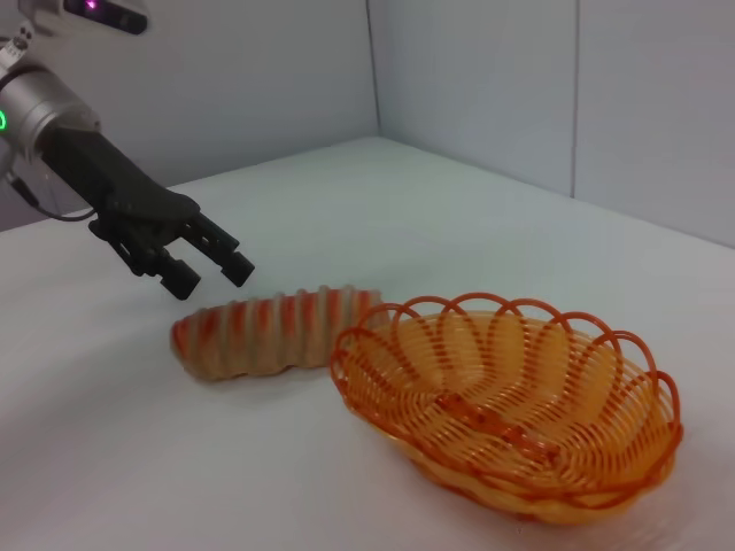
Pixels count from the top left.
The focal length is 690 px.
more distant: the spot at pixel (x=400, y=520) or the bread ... The bread.
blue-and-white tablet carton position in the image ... No blue-and-white tablet carton visible.
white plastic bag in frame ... False.
